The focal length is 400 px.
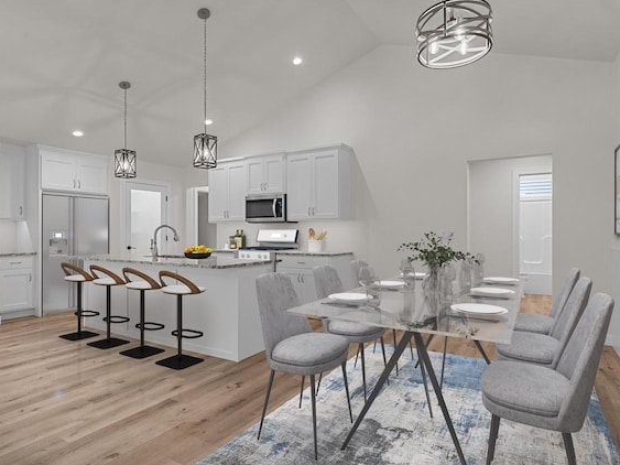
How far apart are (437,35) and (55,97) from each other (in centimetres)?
450

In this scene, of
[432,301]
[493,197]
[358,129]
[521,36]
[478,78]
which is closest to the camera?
[432,301]

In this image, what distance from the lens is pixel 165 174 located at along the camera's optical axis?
715 centimetres

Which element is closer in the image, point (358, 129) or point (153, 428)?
point (153, 428)

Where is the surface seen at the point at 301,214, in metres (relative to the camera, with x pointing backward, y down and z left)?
(-5.64, -0.26, 0.12)

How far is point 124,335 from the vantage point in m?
4.47

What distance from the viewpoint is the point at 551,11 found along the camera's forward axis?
10.7 feet

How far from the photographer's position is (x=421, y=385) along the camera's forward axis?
119 inches

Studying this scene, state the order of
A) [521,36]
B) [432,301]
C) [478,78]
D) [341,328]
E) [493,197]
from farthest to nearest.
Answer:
[493,197] → [478,78] → [521,36] → [341,328] → [432,301]

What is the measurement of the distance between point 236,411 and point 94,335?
273 cm

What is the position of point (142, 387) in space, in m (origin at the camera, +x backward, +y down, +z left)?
(-3.02, 1.16, 1.25)

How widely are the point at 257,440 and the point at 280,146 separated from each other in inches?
184

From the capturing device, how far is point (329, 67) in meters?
5.54

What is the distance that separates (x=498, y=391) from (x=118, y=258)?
403 cm

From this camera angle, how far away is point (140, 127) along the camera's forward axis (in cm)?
575

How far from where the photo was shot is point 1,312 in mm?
5328

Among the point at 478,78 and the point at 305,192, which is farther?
the point at 305,192

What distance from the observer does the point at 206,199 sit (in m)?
9.21

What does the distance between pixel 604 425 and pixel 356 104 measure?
4452 millimetres

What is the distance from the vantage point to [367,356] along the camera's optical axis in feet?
12.3

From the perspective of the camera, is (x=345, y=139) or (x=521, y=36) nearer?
(x=521, y=36)

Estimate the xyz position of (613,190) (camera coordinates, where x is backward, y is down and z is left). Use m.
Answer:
(-3.99, -0.43, -3.05)

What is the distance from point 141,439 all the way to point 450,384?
85.5 inches
